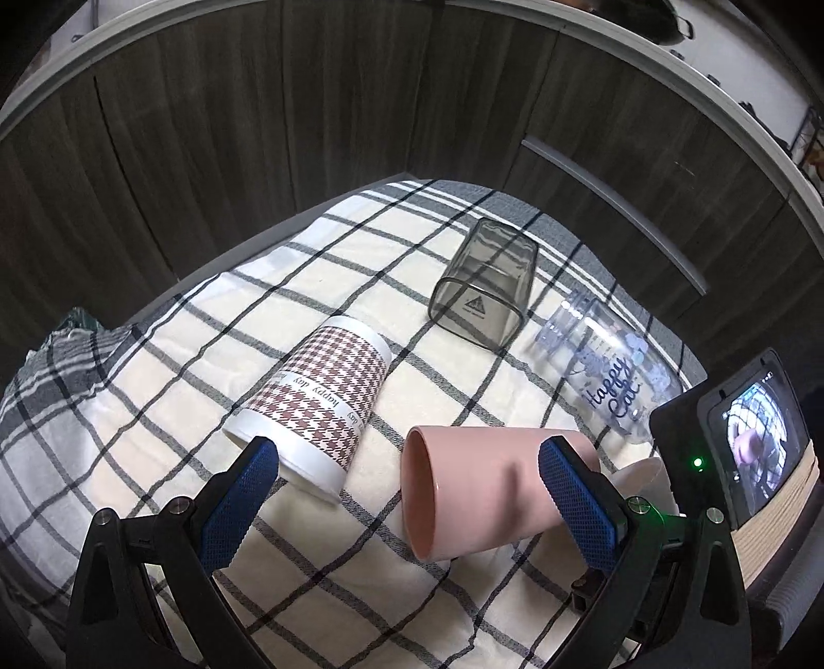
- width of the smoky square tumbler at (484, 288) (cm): 6.2
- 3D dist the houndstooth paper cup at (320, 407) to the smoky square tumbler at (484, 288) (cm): 12.6
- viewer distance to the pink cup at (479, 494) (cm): 12.7
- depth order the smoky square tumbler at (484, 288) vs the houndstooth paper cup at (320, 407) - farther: smoky square tumbler
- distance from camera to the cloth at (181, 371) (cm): 20.0
